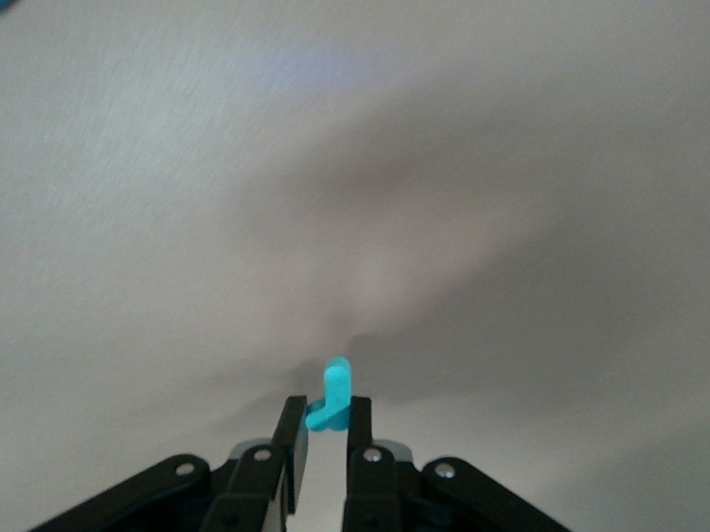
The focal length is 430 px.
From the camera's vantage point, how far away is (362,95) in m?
0.153

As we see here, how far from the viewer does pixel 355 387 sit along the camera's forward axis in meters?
0.187

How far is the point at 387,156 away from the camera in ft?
0.524

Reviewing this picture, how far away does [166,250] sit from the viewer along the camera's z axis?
167 millimetres

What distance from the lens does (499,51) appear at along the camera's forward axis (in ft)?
0.493

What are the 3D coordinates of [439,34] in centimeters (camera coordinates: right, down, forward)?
(2.9, -8.0, 14.8)

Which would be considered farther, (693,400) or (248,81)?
(693,400)

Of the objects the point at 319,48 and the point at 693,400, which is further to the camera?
the point at 693,400

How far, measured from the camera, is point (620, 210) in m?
0.167

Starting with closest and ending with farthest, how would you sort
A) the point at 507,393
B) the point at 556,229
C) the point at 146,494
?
the point at 146,494, the point at 556,229, the point at 507,393

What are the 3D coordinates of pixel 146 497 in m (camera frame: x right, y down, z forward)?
(-0.048, 0.054, 0.099)

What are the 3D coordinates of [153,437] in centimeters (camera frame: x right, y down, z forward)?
(-9.0, 7.7, 19.1)

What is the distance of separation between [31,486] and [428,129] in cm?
23.4

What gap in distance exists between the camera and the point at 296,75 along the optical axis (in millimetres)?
151

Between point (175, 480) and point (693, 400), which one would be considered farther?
point (693, 400)

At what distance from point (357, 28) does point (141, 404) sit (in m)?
0.174

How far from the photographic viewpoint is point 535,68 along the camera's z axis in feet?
0.499

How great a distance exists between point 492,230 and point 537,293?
0.112 feet

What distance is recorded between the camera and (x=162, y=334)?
17.7 centimetres

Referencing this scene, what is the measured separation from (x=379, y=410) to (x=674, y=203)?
147 millimetres

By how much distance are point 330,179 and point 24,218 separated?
0.383ft

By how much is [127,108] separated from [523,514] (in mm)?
172

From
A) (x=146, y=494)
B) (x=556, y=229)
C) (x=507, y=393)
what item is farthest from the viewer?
(x=507, y=393)
